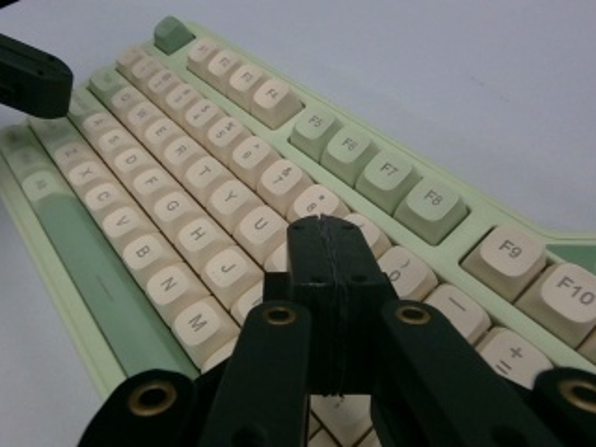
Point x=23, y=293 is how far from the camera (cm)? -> approx. 17.8 cm
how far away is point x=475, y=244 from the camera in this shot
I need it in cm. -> approx. 13.4 cm
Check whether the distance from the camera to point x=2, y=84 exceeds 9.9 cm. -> yes
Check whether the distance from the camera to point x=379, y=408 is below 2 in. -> no
